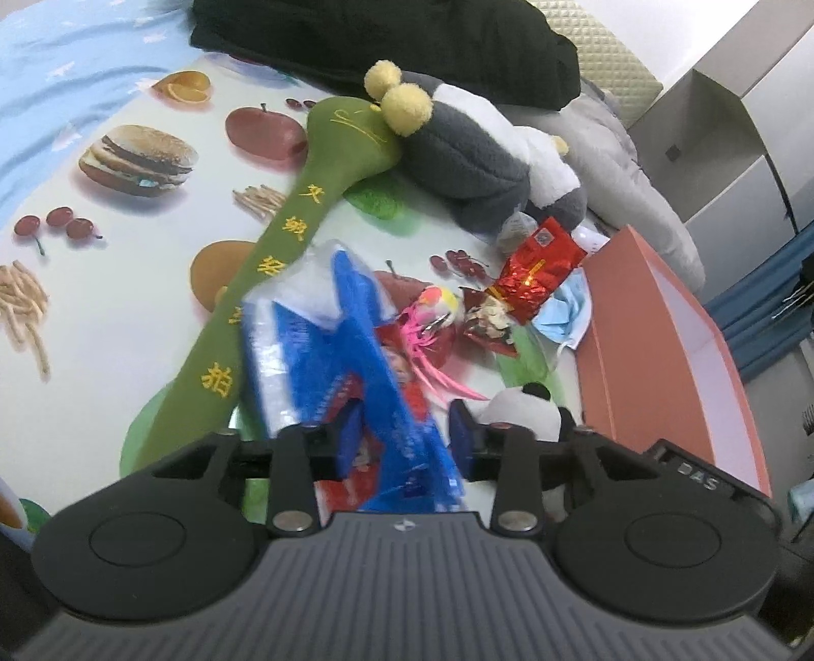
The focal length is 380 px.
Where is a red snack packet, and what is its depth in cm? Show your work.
Location: (544, 260)
Edges: (514, 252), (557, 288)
Apparent span = sqrt((557 - 514)**2 + (288 - 252)**2) = 56 px
Physical span ~ 5.5 cm
Distance from the camera = focal length * physical span / apparent span = 380 * 5.5 / 56 = 37.3 cm
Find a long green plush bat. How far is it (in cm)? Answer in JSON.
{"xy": [351, 145], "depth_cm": 29.3}
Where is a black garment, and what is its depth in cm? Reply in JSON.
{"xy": [496, 49], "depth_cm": 42.9}
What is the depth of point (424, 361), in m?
0.261
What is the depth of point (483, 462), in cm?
9.7
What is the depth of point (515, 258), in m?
0.359
